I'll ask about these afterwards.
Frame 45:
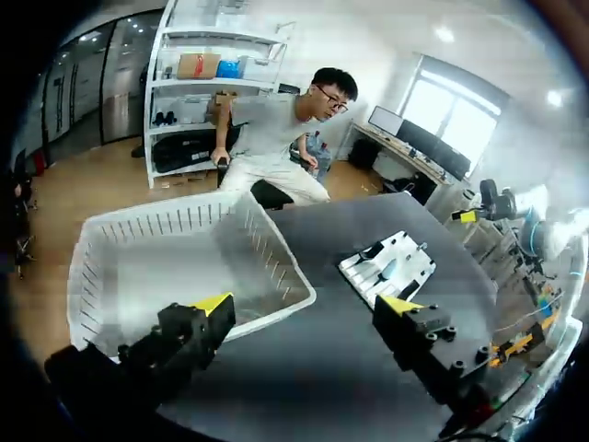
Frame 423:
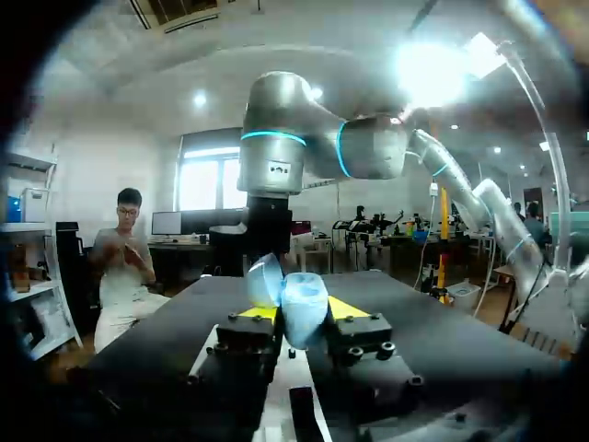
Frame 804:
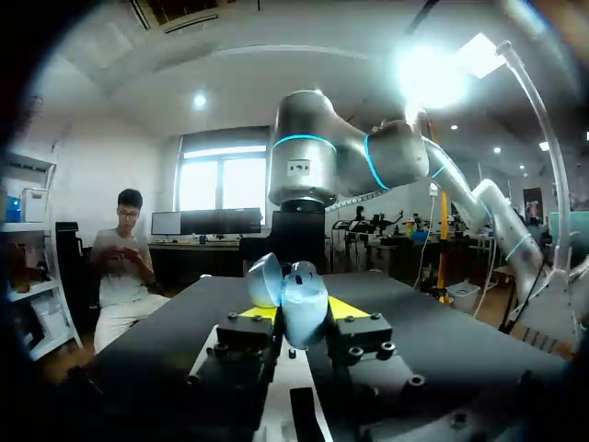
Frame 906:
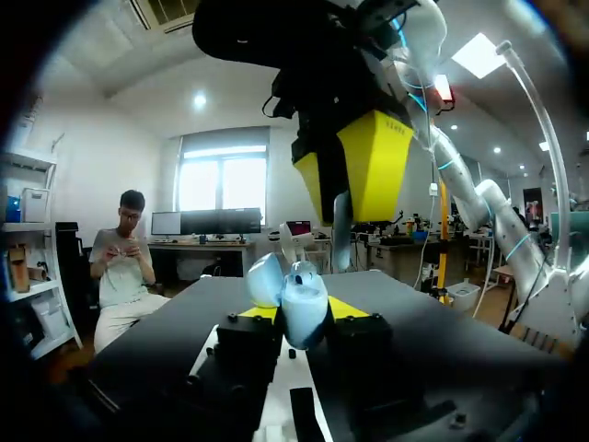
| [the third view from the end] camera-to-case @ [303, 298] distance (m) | 0.09 |
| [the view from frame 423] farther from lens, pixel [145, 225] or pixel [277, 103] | pixel [145, 225] |
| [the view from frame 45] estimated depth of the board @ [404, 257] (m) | 0.45 |
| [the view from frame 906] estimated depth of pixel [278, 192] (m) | 2.76 |
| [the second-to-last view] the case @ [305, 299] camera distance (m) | 0.10 |
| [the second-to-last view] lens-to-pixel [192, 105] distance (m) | 1.88 |
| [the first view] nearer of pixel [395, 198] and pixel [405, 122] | pixel [395, 198] |
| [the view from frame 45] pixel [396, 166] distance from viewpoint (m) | 2.62 |
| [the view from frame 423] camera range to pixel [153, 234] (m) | 2.23 |
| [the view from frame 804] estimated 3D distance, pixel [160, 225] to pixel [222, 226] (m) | 1.01 |
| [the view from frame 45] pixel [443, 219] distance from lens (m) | 2.19 |
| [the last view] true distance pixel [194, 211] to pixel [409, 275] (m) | 2.62 |
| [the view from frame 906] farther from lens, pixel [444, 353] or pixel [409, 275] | pixel [409, 275] |
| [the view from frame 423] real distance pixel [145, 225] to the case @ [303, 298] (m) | 3.12 |
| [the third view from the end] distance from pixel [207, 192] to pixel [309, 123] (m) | 2.95 |
